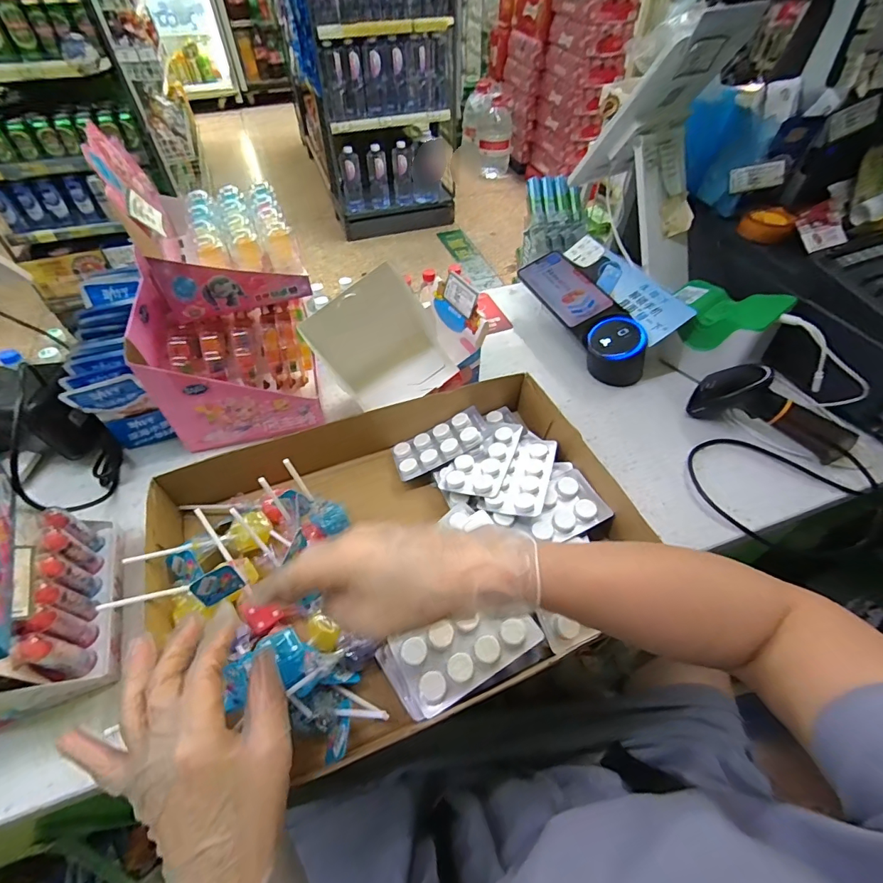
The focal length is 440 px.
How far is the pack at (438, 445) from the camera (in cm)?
50.2
